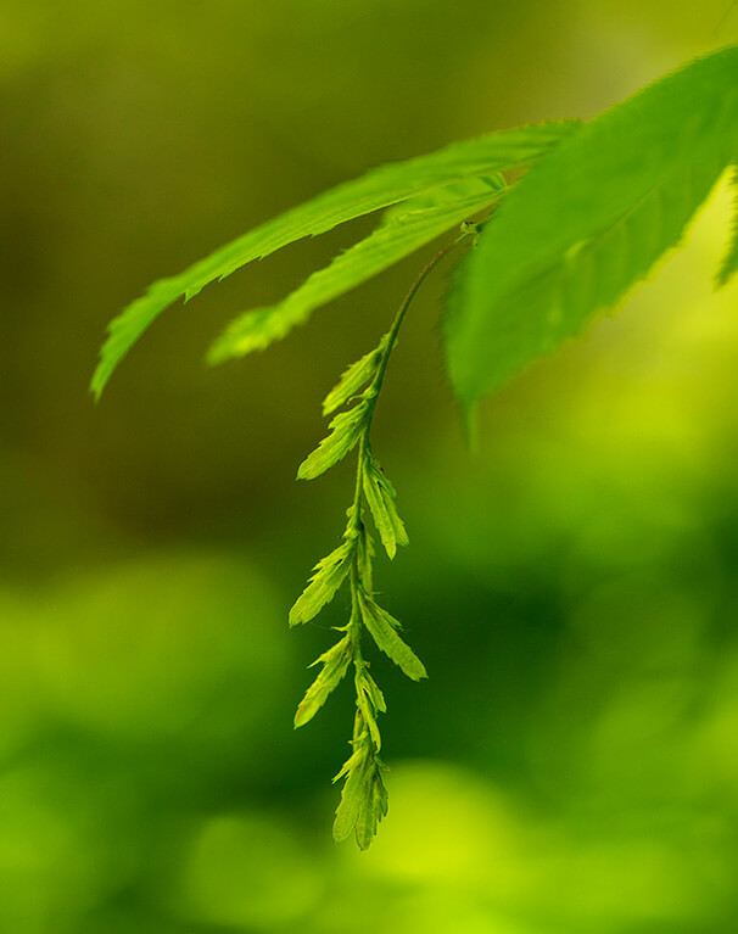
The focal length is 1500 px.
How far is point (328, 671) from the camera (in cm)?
15.1
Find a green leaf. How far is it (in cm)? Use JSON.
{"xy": [328, 219], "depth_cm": 13.2}
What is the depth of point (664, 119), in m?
0.117
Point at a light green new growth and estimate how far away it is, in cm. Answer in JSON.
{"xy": [358, 579], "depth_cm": 15.1}
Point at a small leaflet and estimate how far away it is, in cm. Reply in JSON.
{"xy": [361, 795], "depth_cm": 14.9}
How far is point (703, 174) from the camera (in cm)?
12.1
